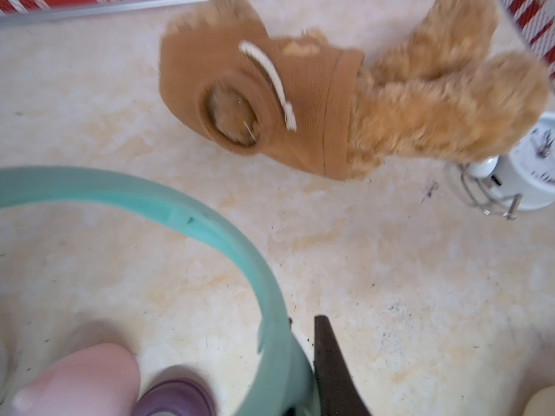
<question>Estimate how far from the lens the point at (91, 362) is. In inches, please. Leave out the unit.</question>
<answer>7.6</answer>
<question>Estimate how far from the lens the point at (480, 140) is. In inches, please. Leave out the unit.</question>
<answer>5.6</answer>
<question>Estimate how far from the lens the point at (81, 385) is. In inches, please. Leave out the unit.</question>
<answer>7.1</answer>
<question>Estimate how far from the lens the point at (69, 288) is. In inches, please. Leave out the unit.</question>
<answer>9.5</answer>
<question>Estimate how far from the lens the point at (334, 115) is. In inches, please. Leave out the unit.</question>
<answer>6.4</answer>
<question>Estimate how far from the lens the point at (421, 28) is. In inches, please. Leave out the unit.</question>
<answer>7.4</answer>
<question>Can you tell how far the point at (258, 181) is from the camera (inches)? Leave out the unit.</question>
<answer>10.1</answer>
